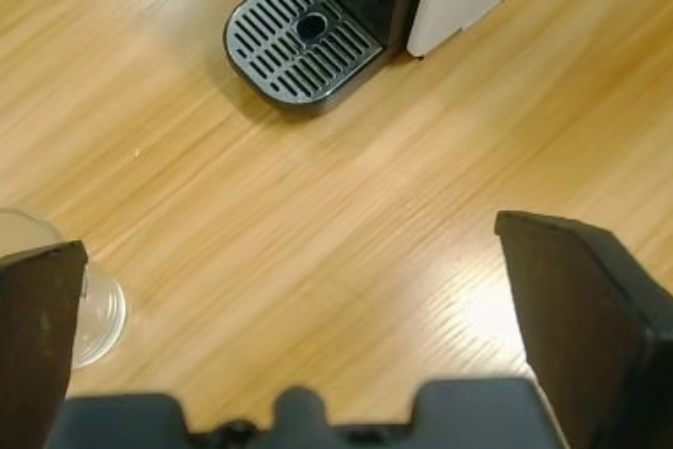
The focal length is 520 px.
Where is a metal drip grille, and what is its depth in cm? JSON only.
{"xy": [297, 45], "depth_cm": 32.2}
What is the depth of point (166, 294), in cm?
31.6
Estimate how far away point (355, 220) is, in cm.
32.4
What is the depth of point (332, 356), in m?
0.31
